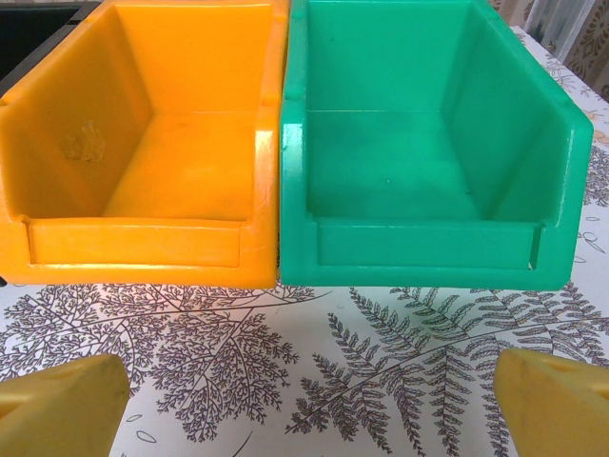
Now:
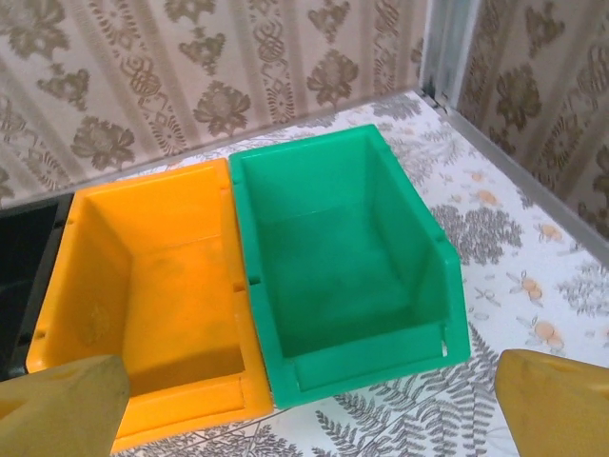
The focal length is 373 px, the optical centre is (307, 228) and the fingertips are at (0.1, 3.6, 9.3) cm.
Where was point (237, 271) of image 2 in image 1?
[272, 87]
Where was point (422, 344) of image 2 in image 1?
[501, 247]
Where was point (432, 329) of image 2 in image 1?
[522, 230]
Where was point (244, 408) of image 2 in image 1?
[237, 267]
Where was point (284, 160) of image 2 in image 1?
[361, 19]
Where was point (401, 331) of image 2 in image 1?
[476, 223]
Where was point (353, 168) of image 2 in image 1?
[441, 55]
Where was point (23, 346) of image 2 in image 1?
out of view
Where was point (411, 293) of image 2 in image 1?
[487, 205]
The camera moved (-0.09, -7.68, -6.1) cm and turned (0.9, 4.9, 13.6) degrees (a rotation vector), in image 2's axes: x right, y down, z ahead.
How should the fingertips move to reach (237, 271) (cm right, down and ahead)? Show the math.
Match in image 1: (272, 87)
Lens distortion: small
With the camera's turn undone = (272, 87) rotated by (-0.9, -4.9, -13.6) degrees = (208, 108)
Shift in y = 108 - 271 = -163 px
Pixels from centre = 108 - 228 = -120 px
Depth = (focal length * move down - pixels from centre * move ahead) / shift = (373 * (-7.68) - (-120) * (-6.1)) / (-163) = (-2864.64 - 732) / (-163) = -3596.64 / (-163) = 22.1 cm
Right of the camera = (x - centre x) * depth / focal length = (237 - 307) * 22.1 / 373 = -4.1 cm
Down from the camera = (y - centre y) * depth / focal length = (271 - 228) * 22.1 / 373 = 2.5 cm
Offset = (right, down, depth) - fingertips = (-4.1, 2.5, 22.1) - (0.1, 3.6, 9.3) = (-4.2, -1.1, 12.8) cm
Between the fingers? no
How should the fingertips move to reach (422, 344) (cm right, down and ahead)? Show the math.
Match in image 1: (501, 247)
Lens distortion: small
With the camera's turn undone = (501, 247) rotated by (-0.9, -4.9, -13.6) degrees = (462, 211)
Shift in y = 211 - 344 = -133 px
Pixels from centre = 211 - 228 = -17 px
Depth = (focal length * move down - pixels from centre * move ahead) / shift = (373 * (-7.68) - (-17) * (-6.1)) / (-133) = (-2864.64 - 103.7) / (-133) = -2968.34 / (-133) = 22.3 cm
Right of the camera = (x - centre x) * depth / focal length = (422 - 307) * 22.3 / 373 = 6.9 cm
Down from the camera = (y - centre y) * depth / focal length = (344 - 228) * 22.3 / 373 = 6.9 cm
Offset = (right, down, depth) - fingertips = (6.9, 6.9, 22.3) - (0.1, 3.6, 9.3) = (6.8, 3.3, 13.0) cm
Between the fingers? no
